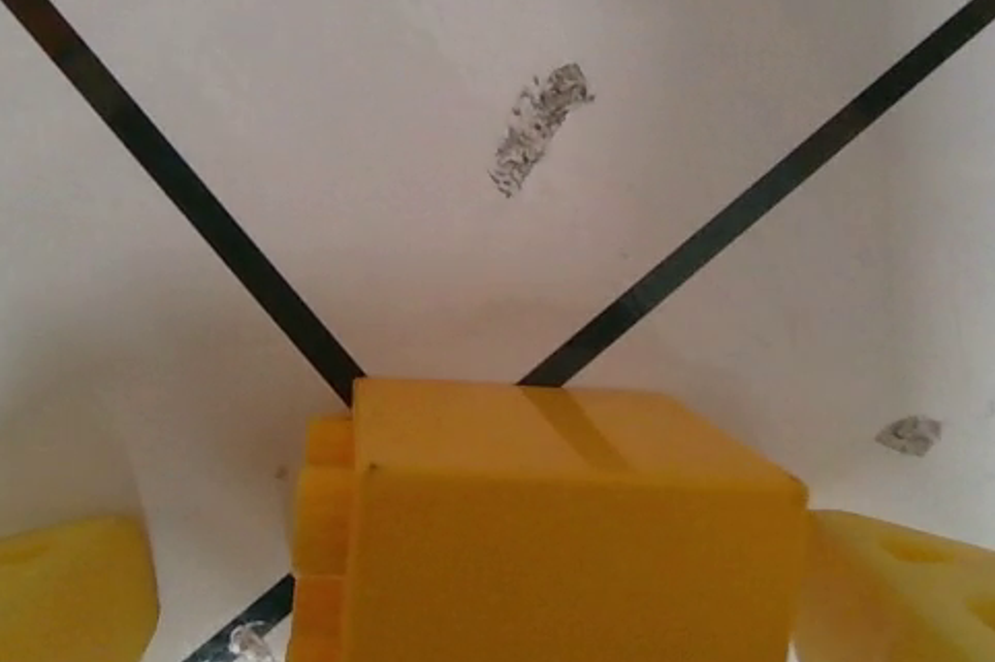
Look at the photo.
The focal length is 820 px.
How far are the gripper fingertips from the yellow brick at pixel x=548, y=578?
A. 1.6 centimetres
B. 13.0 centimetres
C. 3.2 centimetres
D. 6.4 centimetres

C

